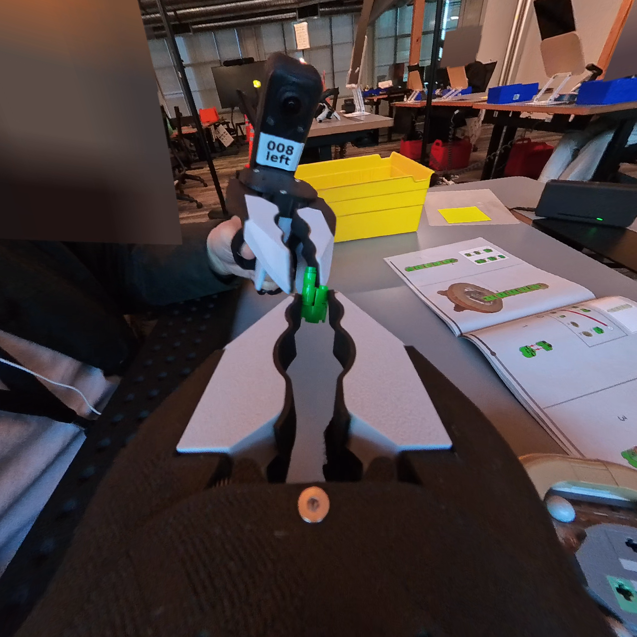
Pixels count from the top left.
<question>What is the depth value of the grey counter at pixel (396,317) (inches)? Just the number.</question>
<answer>12.8</answer>
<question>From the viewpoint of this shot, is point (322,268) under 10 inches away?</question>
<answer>Yes</answer>
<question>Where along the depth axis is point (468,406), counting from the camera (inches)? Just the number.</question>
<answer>2.9</answer>
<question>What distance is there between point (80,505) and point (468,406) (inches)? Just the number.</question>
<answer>9.8</answer>
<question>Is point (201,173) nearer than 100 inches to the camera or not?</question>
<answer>No</answer>
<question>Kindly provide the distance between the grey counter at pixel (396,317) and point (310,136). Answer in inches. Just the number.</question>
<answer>59.9</answer>
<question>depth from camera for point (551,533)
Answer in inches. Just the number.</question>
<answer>1.9</answer>
